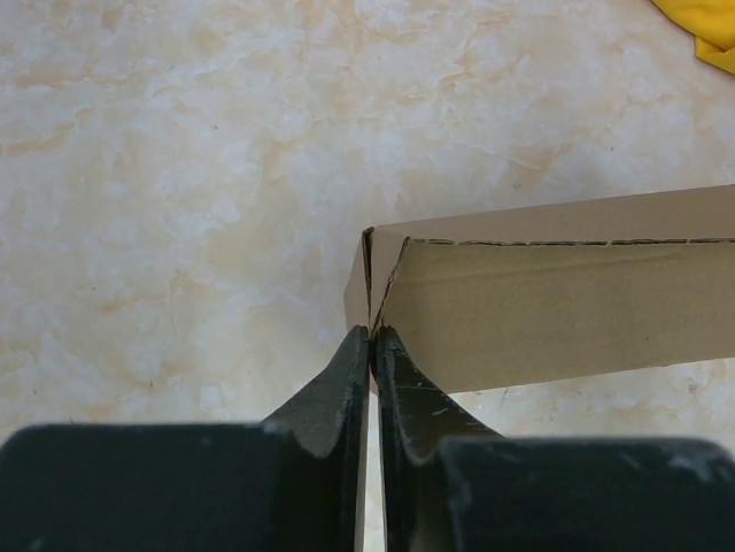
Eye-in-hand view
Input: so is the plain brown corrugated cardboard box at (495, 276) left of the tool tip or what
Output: no
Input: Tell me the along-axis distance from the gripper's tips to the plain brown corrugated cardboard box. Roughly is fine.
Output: approx. 0.06 metres
